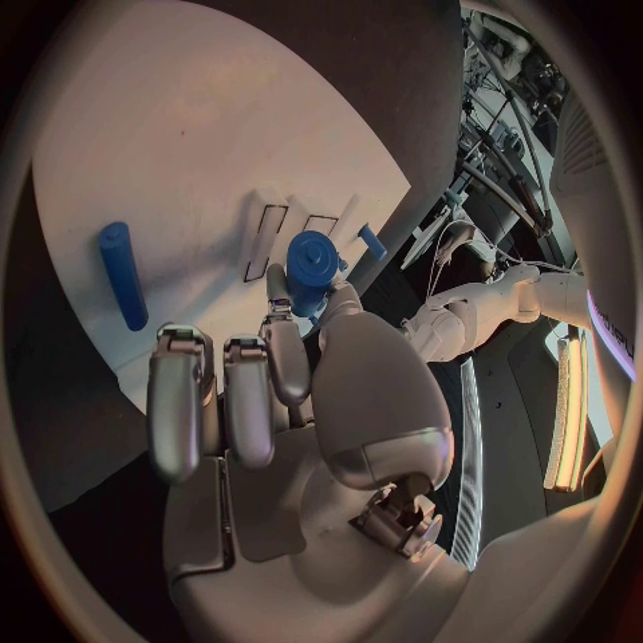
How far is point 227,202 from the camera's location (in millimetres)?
86

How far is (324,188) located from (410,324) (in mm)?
303

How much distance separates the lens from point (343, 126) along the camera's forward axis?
0.097 m

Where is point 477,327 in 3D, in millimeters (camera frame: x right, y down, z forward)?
(329, 11, 281)

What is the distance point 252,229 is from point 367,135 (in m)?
0.114

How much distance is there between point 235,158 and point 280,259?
0.075 m

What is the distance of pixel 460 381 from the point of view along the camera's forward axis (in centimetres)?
215.2

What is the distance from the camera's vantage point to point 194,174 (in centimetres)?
6.2

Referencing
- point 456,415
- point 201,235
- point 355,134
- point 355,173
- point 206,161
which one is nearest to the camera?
point 206,161

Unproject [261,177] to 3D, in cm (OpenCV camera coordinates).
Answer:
(-3.2, -6.7, 9.0)

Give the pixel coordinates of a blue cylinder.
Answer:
[122, 276]

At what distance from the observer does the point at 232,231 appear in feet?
0.338

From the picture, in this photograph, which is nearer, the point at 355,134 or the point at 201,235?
the point at 201,235

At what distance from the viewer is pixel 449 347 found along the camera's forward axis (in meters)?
0.285

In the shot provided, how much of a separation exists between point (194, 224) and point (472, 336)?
44.4 cm

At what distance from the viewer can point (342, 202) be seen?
0.166 meters

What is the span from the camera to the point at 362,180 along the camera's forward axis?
15.9 cm

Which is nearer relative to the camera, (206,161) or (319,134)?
(206,161)
